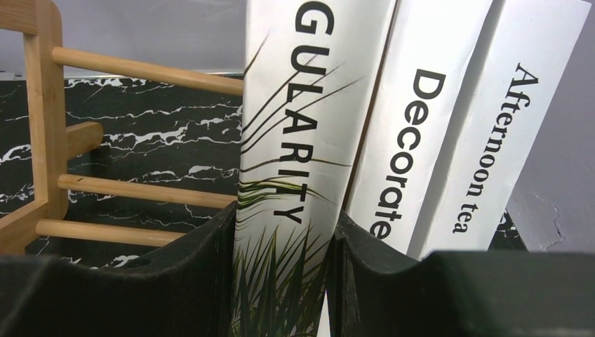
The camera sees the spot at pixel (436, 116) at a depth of 14.5 cm.
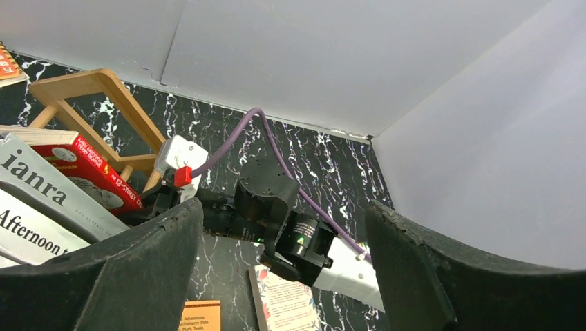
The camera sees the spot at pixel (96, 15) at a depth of 59.2 cm.
